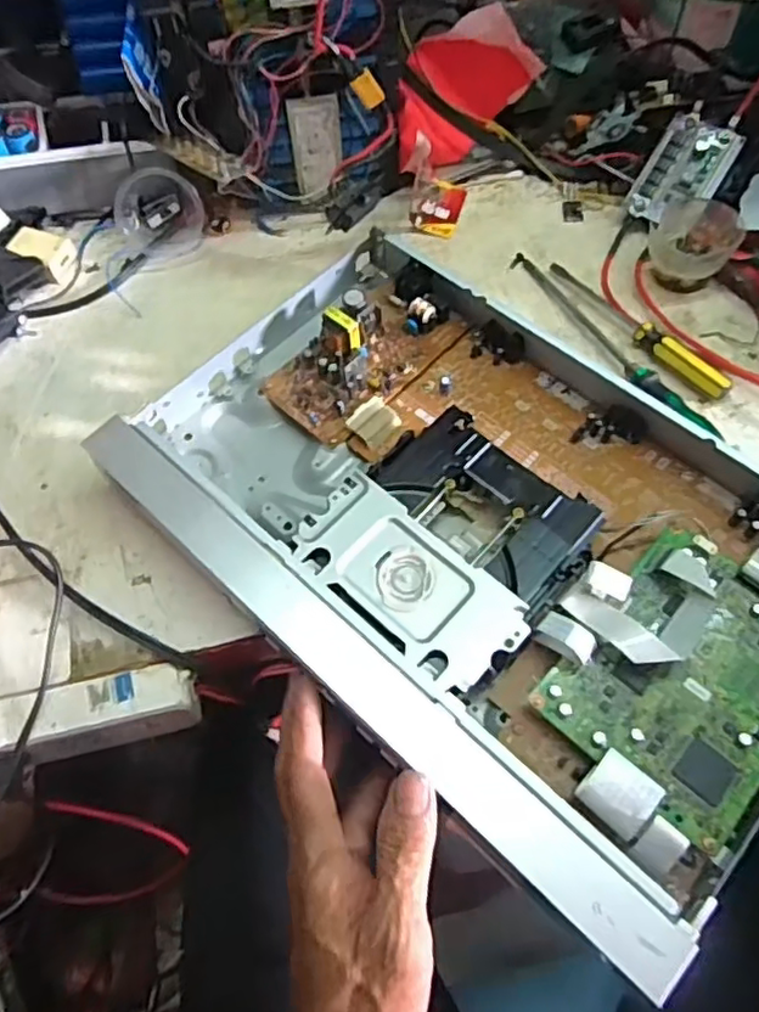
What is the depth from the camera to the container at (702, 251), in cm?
57.6
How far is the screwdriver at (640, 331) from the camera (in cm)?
55.5
